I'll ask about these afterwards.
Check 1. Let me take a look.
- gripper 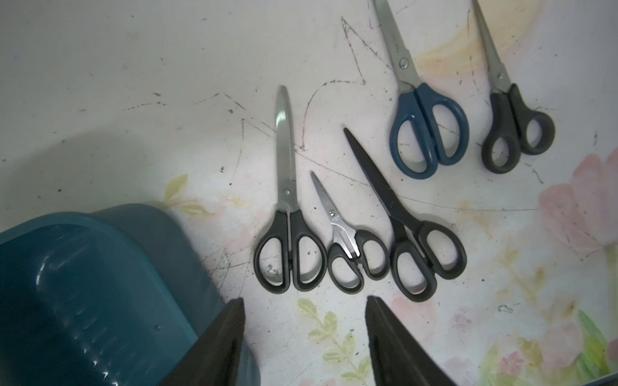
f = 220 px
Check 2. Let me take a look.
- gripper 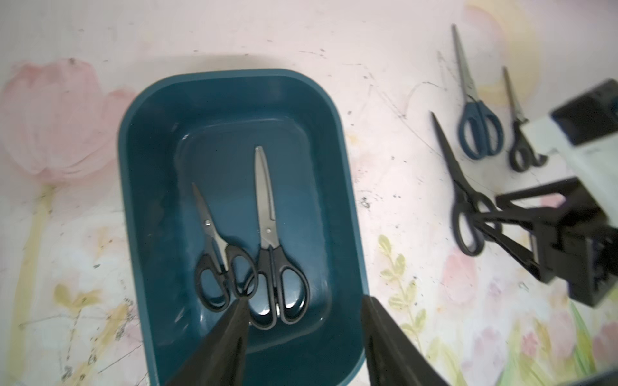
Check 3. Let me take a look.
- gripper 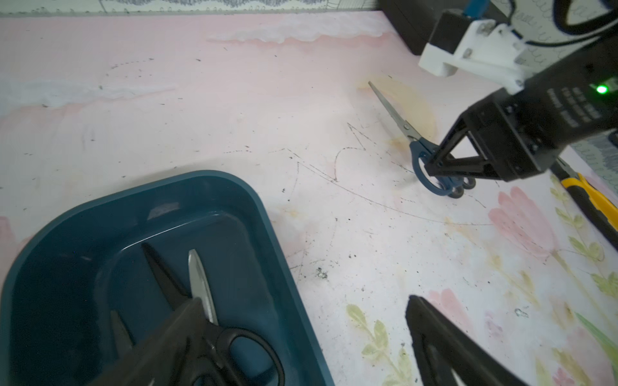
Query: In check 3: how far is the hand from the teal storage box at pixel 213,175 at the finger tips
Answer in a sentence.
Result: I'd put it at 137 millimeters.
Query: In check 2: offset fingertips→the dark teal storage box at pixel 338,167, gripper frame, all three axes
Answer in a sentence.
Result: The dark teal storage box at pixel 338,167 is 29 millimeters right, 18 millimeters up and 114 millimeters forward.
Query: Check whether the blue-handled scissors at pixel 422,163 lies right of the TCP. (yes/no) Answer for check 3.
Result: yes
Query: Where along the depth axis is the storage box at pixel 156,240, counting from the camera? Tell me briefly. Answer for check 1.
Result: About 150 millimeters from the camera.
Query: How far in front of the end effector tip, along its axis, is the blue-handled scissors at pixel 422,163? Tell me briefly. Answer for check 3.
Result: Roughly 201 millimeters ahead of the tips.
